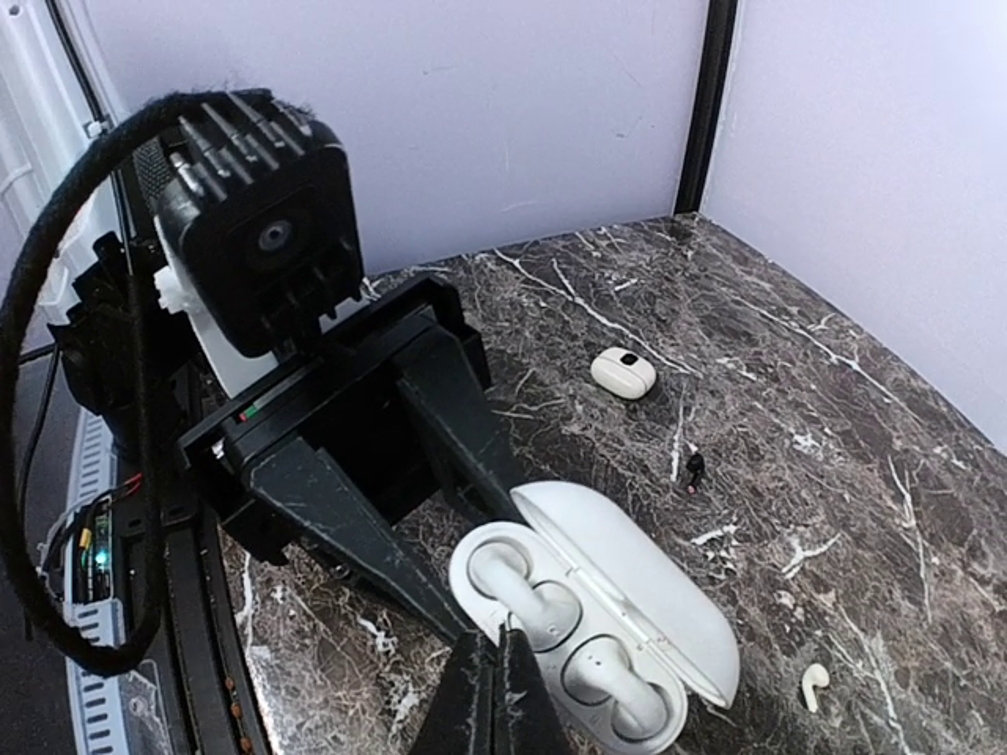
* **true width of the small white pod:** 5.5 cm
